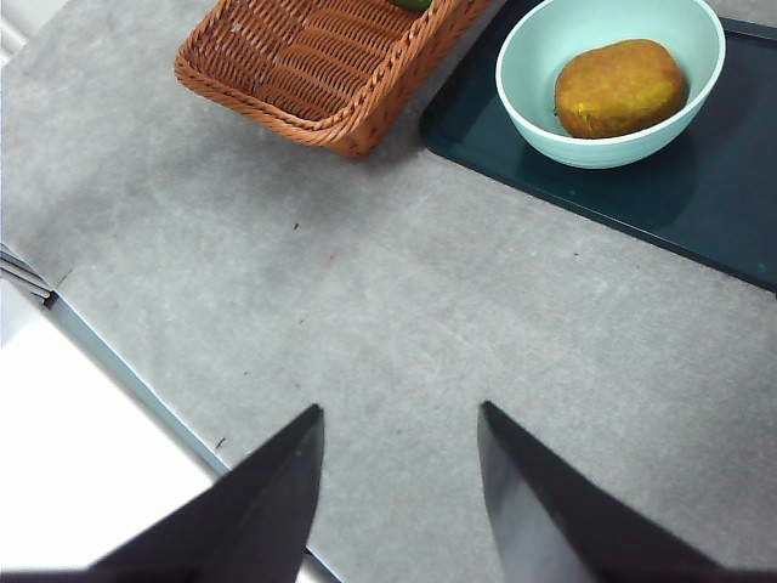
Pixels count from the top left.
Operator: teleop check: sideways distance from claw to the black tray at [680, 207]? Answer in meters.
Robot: right by 0.161 meters
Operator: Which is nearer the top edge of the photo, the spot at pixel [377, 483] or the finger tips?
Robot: the finger tips
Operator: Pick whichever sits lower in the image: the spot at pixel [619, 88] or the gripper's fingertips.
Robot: the gripper's fingertips
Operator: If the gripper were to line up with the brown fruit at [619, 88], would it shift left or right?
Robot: right
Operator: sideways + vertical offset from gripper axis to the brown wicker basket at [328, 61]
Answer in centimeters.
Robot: left by 5.8 centimeters, then up by 8.4 centimeters
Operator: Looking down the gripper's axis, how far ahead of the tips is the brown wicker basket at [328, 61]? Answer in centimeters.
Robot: around 38.6 centimeters
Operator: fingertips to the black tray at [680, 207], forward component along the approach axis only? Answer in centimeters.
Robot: around 20.6 centimeters
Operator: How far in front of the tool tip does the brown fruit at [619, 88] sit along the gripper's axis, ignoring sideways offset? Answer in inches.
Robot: around 8.8 inches
